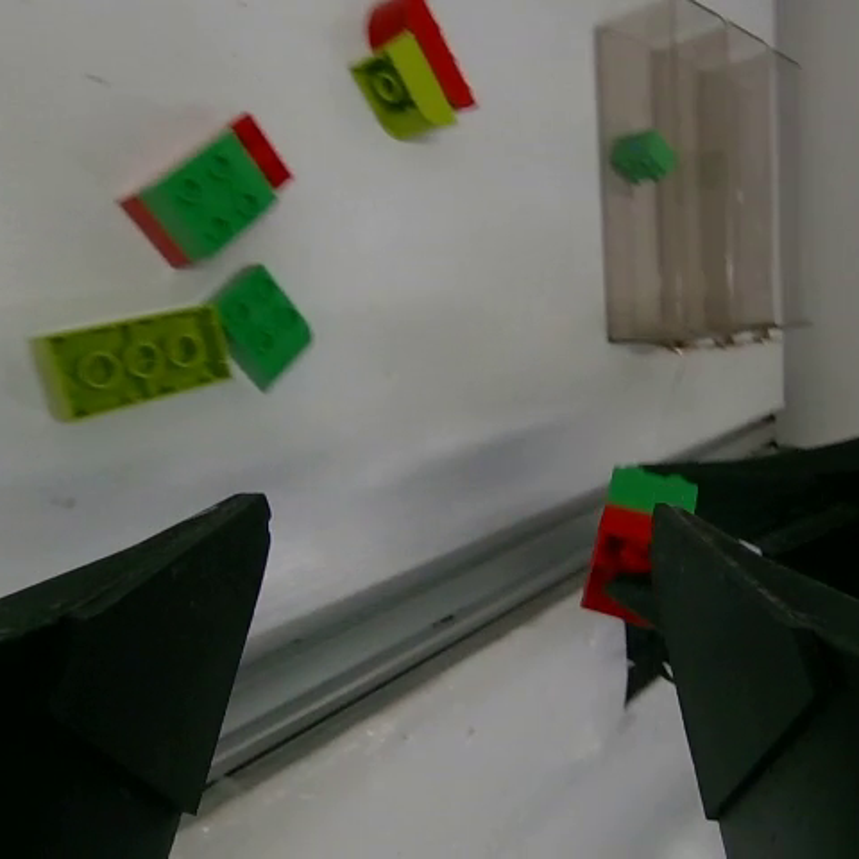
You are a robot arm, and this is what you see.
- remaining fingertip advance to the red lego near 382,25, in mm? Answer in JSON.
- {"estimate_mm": 290}
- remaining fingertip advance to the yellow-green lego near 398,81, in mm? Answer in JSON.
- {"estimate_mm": 263}
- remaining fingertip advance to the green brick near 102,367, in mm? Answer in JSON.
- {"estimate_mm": 97}
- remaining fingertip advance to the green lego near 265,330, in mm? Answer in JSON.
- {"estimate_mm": 140}
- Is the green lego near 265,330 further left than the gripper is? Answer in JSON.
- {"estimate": true}
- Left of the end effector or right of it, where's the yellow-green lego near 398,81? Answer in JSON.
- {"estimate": "left"}
